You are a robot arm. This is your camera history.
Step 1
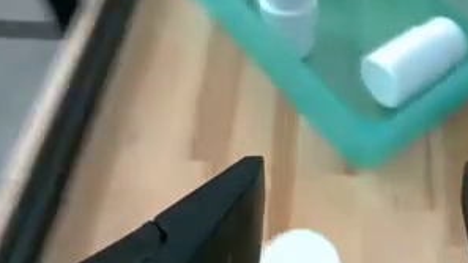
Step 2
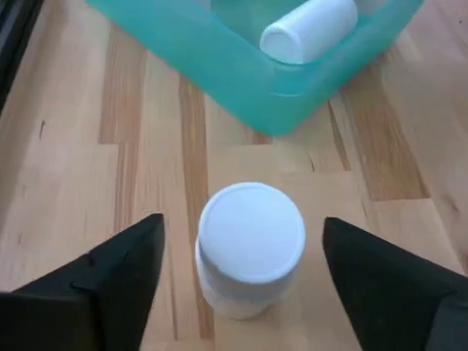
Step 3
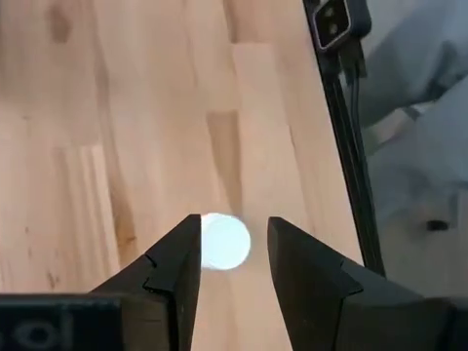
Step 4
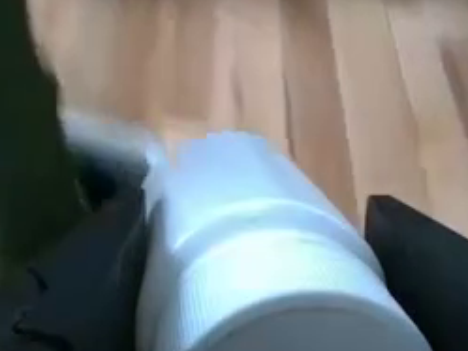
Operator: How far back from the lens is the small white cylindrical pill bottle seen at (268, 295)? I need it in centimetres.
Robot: around 7.7 cm
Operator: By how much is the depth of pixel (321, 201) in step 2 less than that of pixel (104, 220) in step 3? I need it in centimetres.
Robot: 6.8 cm
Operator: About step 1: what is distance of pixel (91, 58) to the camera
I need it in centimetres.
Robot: around 40.4 cm
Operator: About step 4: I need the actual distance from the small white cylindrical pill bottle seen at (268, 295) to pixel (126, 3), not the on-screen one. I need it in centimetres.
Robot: around 49.3 cm
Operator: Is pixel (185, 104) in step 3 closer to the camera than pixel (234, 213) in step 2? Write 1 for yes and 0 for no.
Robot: 0
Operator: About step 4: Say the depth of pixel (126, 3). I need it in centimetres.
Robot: around 52.9 cm
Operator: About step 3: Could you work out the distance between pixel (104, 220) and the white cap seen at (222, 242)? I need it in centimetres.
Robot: around 10.8 cm
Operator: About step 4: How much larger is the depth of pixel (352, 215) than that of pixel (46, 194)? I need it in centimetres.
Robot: around 23.1 cm
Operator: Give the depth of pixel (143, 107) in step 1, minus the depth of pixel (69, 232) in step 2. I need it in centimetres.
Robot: 21.3 cm
